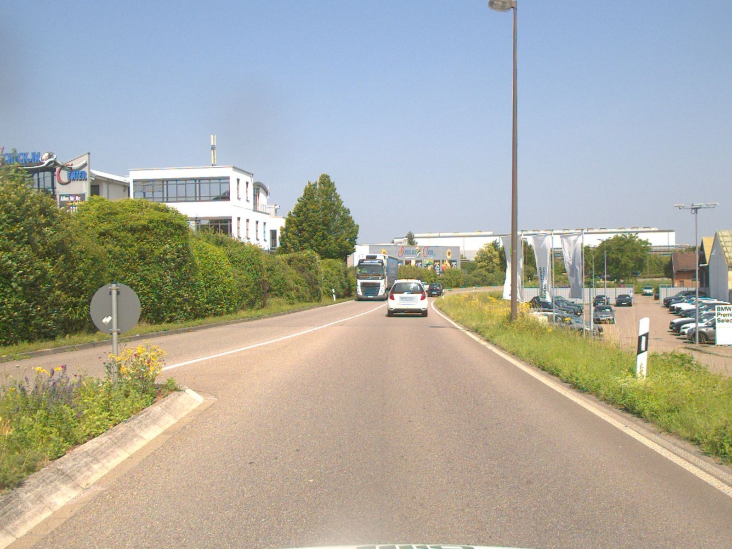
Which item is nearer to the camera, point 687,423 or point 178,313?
point 687,423

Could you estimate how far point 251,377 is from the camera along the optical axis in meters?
11.1

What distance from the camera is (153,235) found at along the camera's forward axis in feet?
77.6

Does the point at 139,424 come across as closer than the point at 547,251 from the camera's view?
Yes

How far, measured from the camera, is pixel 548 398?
949cm

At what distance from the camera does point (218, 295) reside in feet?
96.3

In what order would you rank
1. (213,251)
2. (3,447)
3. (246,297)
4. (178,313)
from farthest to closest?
(246,297)
(213,251)
(178,313)
(3,447)

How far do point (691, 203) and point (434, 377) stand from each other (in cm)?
3443

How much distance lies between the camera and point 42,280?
17.9 meters

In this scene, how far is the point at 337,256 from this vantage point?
222ft

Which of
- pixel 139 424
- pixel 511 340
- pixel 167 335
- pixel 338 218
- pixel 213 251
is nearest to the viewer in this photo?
pixel 139 424

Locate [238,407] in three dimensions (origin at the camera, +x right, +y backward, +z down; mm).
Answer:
(-1478, -8637, 1472)

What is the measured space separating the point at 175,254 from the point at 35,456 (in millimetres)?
19721

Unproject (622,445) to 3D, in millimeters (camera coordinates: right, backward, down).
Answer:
(2368, -6822, 1502)

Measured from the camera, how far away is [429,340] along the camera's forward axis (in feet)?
61.8

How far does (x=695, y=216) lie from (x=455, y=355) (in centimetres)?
3124

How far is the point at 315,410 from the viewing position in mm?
8600

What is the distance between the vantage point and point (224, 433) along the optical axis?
7.16m

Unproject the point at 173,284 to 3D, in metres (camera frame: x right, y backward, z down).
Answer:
(-6.37, -24.57, 0.30)

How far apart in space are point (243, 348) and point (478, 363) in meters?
5.67

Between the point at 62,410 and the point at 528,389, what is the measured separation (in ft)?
19.8

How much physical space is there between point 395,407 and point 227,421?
6.69 ft
